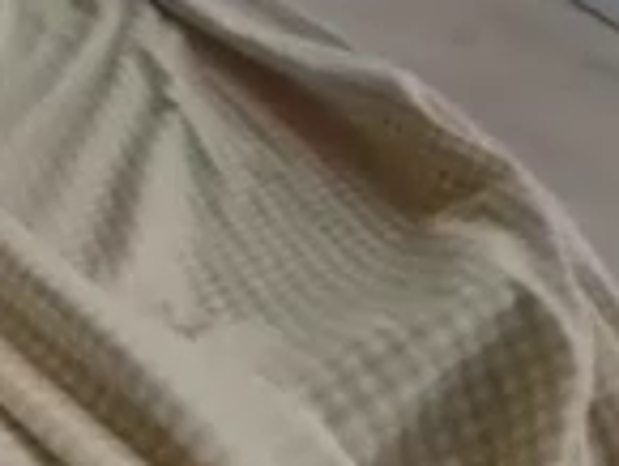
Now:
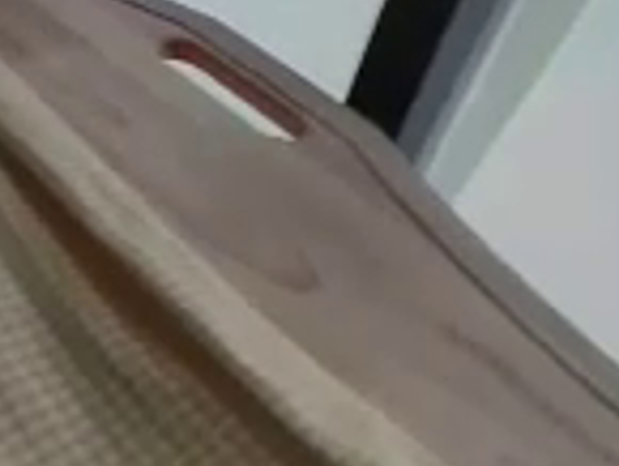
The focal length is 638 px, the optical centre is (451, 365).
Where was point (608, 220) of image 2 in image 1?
out of view
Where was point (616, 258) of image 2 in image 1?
out of view
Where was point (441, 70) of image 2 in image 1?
out of view
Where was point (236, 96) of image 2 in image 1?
out of view
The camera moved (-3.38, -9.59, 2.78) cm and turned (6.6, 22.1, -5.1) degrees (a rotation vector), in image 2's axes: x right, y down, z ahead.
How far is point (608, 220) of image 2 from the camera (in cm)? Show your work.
Same point in image 1: out of view, so can't triangulate
Depth ≈ 68.4 cm
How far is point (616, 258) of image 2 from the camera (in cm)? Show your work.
Same point in image 1: out of view, so can't triangulate
Depth ≈ 69.9 cm
